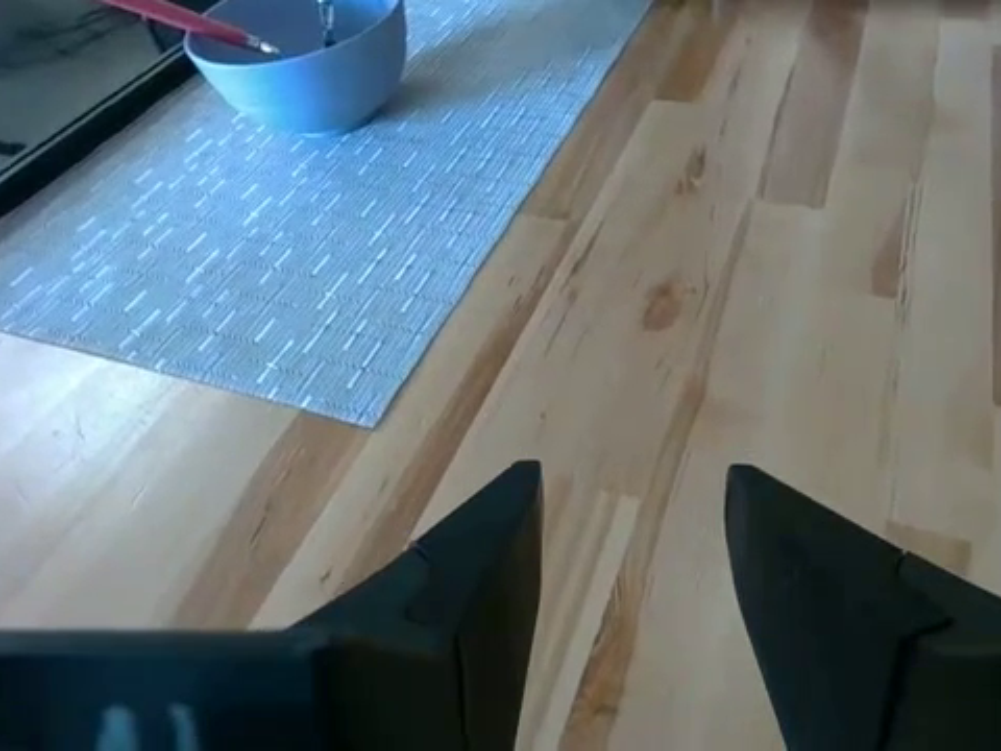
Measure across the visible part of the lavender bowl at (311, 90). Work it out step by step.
Real size ≈ 13.0 cm
Opposite edges: (199, 67), (403, 67)
Size in pixels = 403 - 199 = 204 px
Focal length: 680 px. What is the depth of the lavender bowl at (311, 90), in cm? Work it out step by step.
Depth = focal length × real size / size in pixels = 680 × 13.0 / 204 = 43.3 cm
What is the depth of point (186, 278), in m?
0.410
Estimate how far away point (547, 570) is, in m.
0.268
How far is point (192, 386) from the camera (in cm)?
35.2
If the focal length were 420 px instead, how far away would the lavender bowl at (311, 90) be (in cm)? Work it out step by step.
Depth = focal length × real size / size in pixels = 420 × 13.0 / 204 = 26.8 cm
